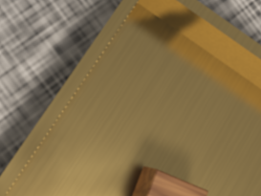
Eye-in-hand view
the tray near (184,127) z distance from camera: 0.255 m.
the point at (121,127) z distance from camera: 0.247 m.
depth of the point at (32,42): 0.245 m.
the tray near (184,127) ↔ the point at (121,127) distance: 0.038 m.
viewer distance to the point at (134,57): 0.253 m.
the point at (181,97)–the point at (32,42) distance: 0.094 m.
